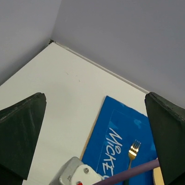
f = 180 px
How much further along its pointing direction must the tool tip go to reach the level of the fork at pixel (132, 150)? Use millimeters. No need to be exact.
roughly 83 mm
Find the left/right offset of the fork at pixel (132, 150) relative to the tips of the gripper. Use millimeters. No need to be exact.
right 94 mm
